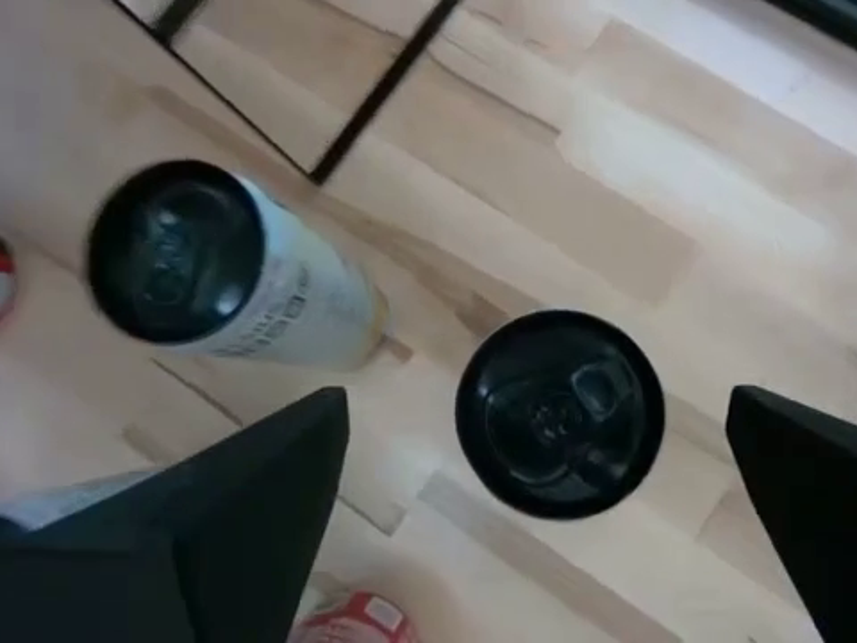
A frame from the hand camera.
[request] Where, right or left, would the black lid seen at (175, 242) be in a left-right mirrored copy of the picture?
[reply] right
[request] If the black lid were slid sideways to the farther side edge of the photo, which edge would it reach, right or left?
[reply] right
